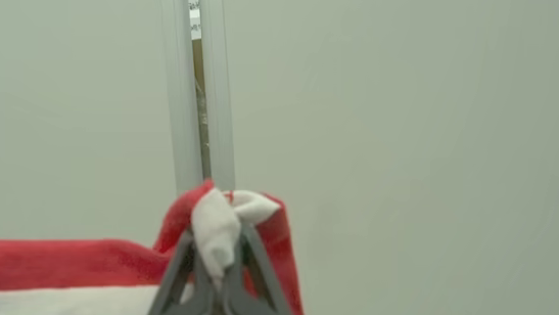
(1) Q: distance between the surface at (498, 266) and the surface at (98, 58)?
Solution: 22.9 inches
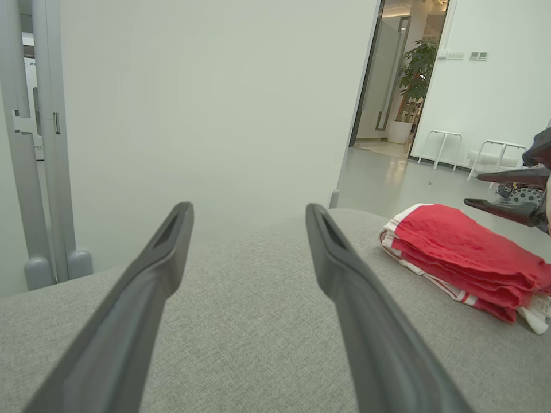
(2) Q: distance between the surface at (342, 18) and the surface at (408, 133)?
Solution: 149.2 inches
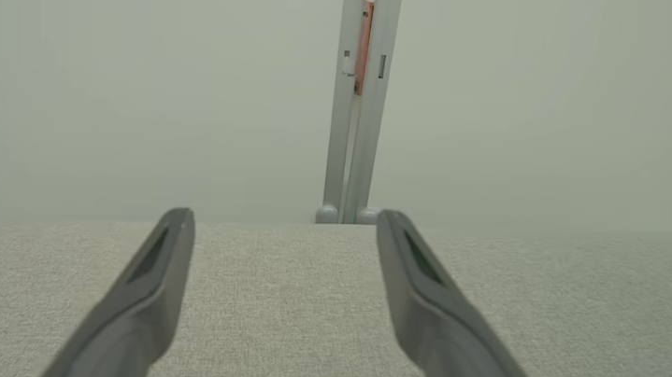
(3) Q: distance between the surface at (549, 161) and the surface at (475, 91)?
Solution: 7.8 inches
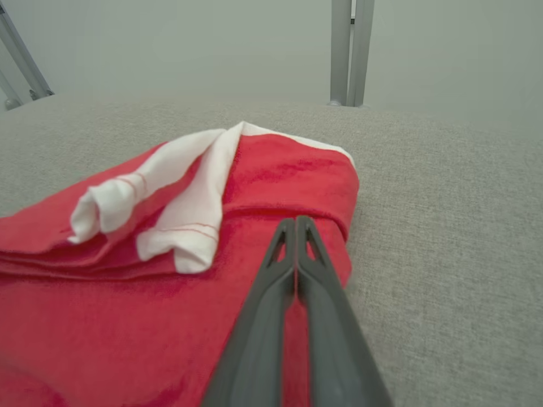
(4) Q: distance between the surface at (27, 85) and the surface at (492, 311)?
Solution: 51.3 inches
